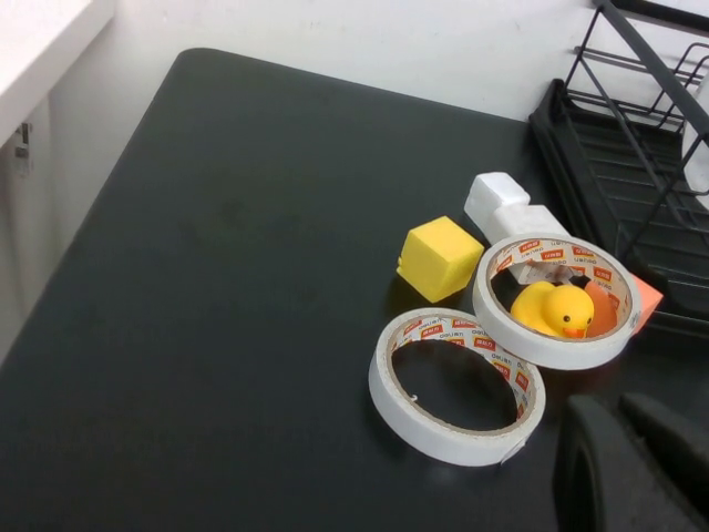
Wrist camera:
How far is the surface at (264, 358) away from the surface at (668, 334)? Looks like 10.8 inches.
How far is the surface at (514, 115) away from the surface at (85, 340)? Looks like 19.6 inches.
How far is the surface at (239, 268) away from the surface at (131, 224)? Looks like 3.0 inches.
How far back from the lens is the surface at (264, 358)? About 14.2 inches from the camera.
